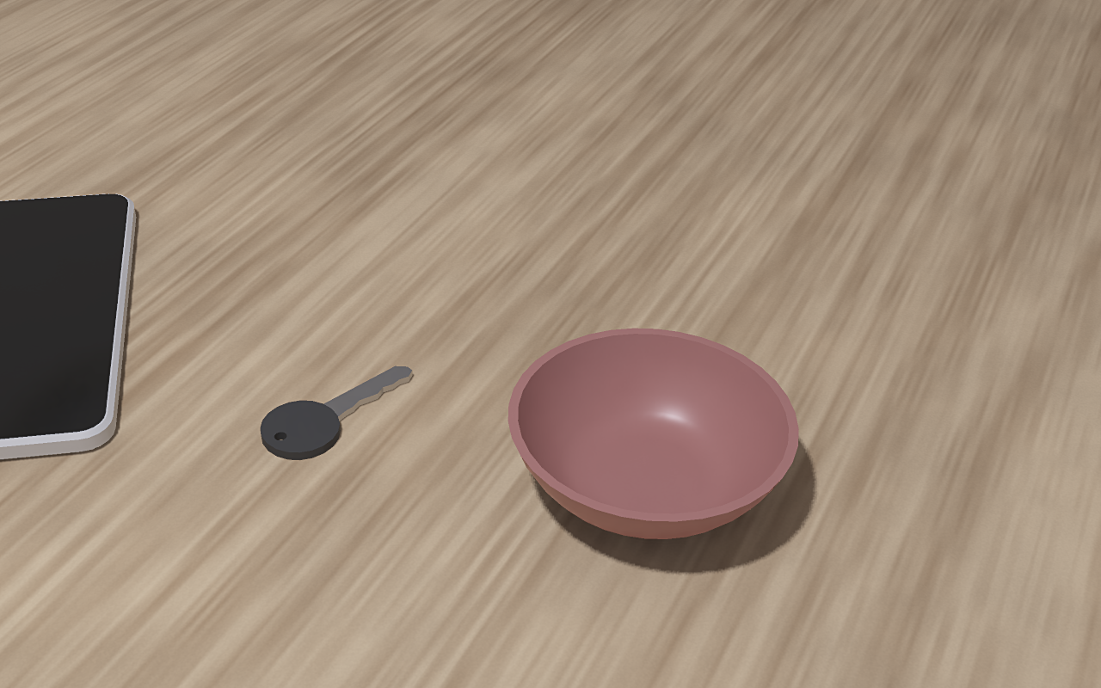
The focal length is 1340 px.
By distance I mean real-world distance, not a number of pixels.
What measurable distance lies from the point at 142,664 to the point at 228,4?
1.382 ft

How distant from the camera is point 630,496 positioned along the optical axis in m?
0.410

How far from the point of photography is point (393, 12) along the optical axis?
68.6 cm

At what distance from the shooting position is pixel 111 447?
425 mm

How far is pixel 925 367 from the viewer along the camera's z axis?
0.472 m

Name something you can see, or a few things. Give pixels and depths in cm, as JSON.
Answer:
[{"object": "bowl", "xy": [652, 431], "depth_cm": 43.4}]

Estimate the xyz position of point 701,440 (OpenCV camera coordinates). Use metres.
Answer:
(0.048, 0.031, 0.430)

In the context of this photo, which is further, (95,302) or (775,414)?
(95,302)

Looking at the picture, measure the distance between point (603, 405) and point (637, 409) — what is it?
0.038ft

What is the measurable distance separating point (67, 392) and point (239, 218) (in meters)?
0.122

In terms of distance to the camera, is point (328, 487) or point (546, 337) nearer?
point (328, 487)

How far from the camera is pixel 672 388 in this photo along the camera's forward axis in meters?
0.438

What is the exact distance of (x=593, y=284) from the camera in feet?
1.655

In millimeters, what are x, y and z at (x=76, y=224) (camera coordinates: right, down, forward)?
(-180, -46, 510)

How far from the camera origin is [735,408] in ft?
1.402

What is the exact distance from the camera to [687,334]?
17.16 inches

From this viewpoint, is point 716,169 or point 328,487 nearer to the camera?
point 328,487

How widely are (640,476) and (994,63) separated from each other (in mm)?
361
